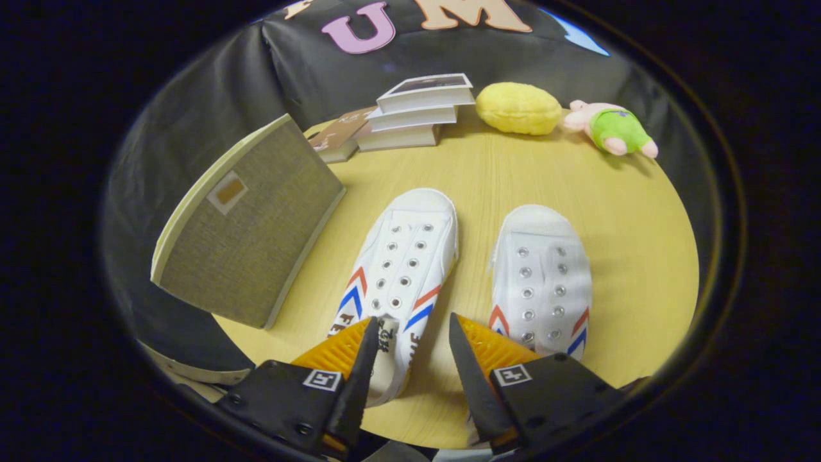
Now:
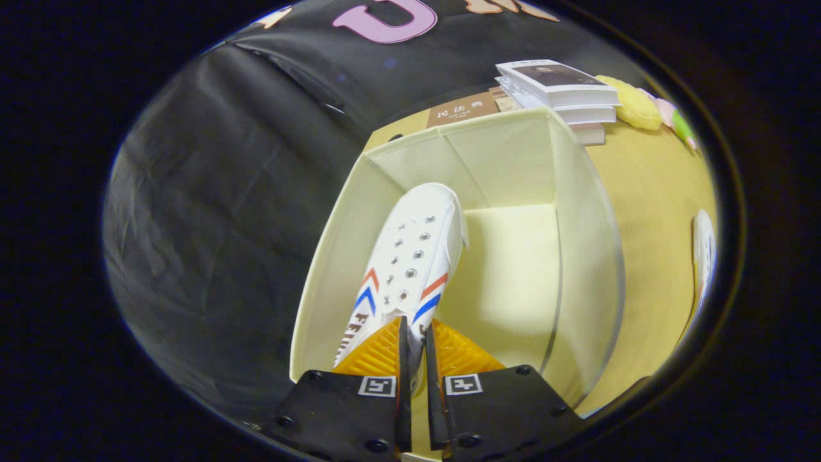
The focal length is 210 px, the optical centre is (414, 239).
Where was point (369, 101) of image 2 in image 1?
[319, 100]
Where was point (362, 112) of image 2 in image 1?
[310, 109]
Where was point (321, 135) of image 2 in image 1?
hidden
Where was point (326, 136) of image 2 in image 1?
hidden
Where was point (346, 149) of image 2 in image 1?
hidden
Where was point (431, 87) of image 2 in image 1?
[368, 97]
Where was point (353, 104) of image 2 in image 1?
[307, 101]
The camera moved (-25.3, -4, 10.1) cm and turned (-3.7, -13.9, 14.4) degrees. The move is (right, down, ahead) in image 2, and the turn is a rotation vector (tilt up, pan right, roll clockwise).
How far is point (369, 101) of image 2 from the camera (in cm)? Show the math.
Match in image 1: (319, 100)
Lens distortion: too large to triangulate
Depth by eye ≈ 62.3 cm
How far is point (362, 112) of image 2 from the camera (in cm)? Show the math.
Match in image 1: (310, 109)
Lens distortion: too large to triangulate
Depth by eye ≈ 67.5 cm
